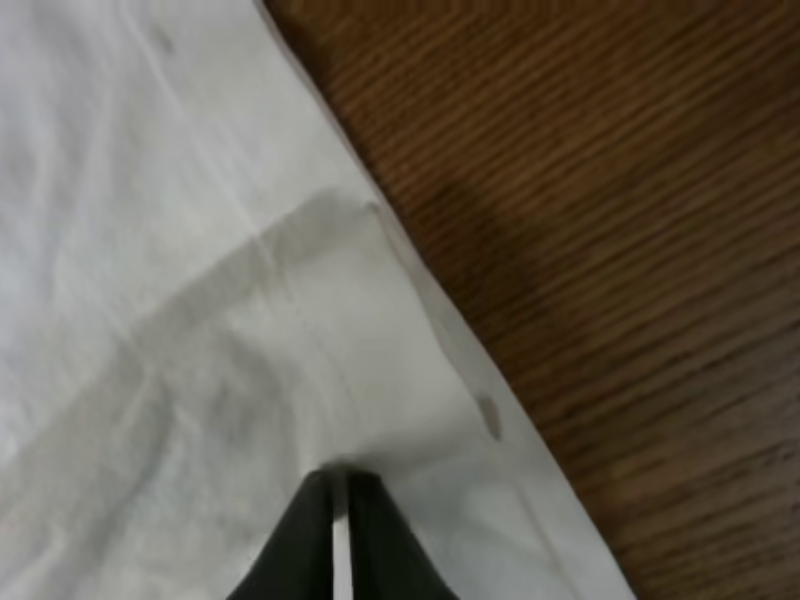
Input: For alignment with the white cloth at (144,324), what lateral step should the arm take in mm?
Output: 45 mm to the left
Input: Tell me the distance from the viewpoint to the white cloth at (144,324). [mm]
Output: 116 mm
